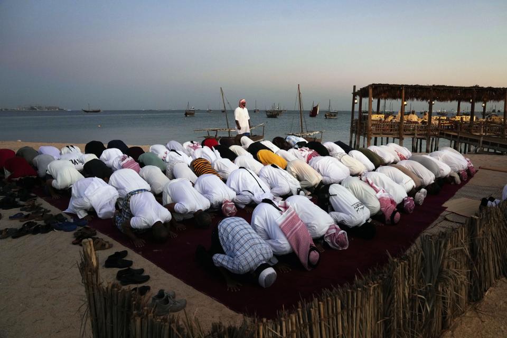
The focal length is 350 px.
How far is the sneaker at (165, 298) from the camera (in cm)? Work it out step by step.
Opposite edges: (151, 297), (174, 297)
Actual size across the view ≈ 20.4 cm
Size in the image = 174 − 151 = 23 px
Depth = focal length × actual size / size in the image = 350 × 20.4 / 23 = 310.4 cm
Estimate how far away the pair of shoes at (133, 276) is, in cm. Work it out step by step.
Opposite edges: (115, 277), (149, 275)
Actual size across the view ≈ 34.6 cm
Size in the image = √((149 − 115)² + (277 − 275)²) = 34 px
Depth = focal length × actual size / size in the image = 350 × 34.6 / 34 = 356.2 cm
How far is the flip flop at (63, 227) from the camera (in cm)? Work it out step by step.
Opposite edges: (53, 226), (77, 226)
Actual size across the view ≈ 34.6 cm
Size in the image = 77 − 53 = 24 px
Depth = focal length × actual size / size in the image = 350 × 34.6 / 24 = 504.6 cm
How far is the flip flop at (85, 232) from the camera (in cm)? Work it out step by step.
Opposite edges: (73, 234), (96, 231)
Actual size across the view ≈ 30.9 cm
Size in the image = √((96 − 73)² + (234 − 231)²) = 23 px
Depth = focal length × actual size / size in the image = 350 × 30.9 / 23 = 470.2 cm
